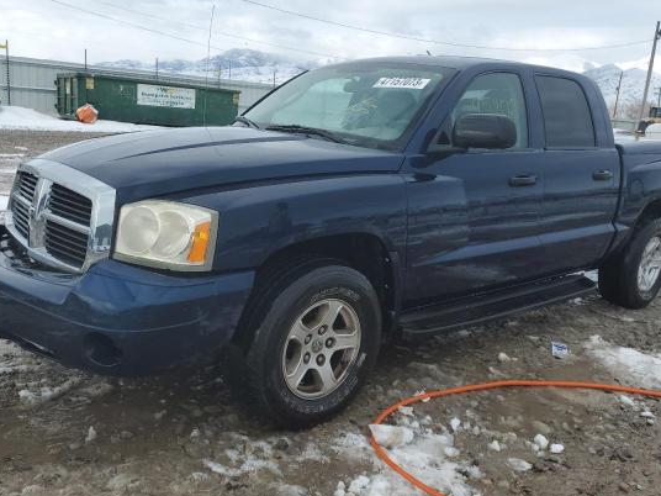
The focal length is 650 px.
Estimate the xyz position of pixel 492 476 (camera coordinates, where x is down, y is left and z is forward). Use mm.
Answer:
(986, -699, 2821)

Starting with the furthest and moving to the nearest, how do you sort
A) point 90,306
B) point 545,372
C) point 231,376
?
point 545,372 > point 231,376 > point 90,306

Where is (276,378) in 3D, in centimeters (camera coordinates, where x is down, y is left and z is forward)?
(56, 23, 281)

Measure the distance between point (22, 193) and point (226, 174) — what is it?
3.79 ft

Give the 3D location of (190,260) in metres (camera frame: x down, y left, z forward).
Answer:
(0.05, 0.54, 2.53)

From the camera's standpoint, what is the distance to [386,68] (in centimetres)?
392

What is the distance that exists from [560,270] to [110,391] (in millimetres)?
2956

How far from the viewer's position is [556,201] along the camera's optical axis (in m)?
4.12

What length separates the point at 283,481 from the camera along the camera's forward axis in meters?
2.66

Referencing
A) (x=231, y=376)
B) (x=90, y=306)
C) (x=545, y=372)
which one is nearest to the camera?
(x=90, y=306)

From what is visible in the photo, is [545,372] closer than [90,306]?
No

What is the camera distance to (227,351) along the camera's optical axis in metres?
2.82

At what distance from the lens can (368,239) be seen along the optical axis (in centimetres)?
313

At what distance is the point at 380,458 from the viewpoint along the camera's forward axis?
286 cm

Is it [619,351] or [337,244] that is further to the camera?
[619,351]

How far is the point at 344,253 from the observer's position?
3.17m

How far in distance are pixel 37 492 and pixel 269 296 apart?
3.76 ft

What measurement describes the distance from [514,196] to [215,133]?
5.69 feet

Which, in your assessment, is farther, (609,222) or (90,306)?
(609,222)

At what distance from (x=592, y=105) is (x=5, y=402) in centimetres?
412

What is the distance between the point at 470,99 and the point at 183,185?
6.05 ft

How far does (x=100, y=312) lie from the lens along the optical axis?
2411 millimetres

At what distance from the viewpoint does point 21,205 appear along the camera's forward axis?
315 centimetres
